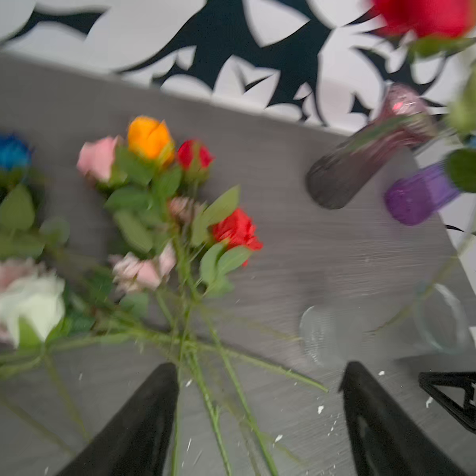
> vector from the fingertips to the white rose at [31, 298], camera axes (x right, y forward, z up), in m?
(-0.201, 0.142, -0.008)
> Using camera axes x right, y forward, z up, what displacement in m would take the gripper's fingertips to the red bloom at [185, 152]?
(-0.103, 0.288, 0.152)
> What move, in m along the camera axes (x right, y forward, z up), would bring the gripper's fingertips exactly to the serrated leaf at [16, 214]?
(-0.268, 0.200, 0.065)
